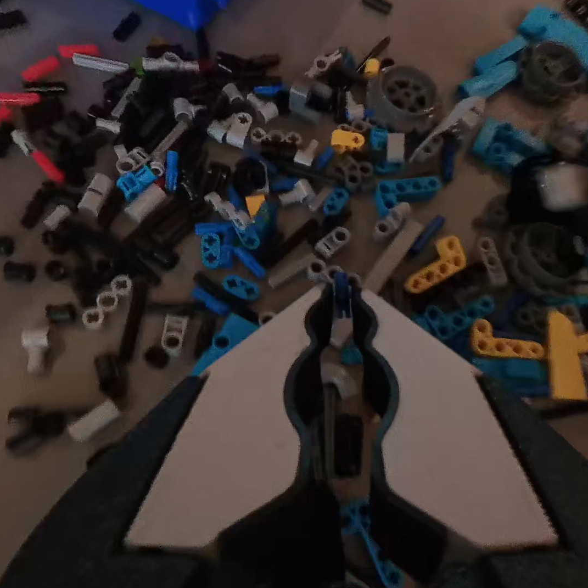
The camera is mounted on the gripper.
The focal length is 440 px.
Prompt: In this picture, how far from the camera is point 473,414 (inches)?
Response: In camera coordinates, point 473,414 has a depth of 3.1in.

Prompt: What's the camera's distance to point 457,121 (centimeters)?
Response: Measured from the camera, point 457,121 is 20.4cm away.

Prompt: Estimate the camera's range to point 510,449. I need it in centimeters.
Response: Looking through the camera, point 510,449 is about 7.1cm away.

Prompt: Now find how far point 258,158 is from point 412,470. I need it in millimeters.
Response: Measured point to point, point 412,470 and point 258,158 are 168mm apart.

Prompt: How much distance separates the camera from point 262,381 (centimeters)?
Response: Looking through the camera, point 262,381 is about 9.3cm away.

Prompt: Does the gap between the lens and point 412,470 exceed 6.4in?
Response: No

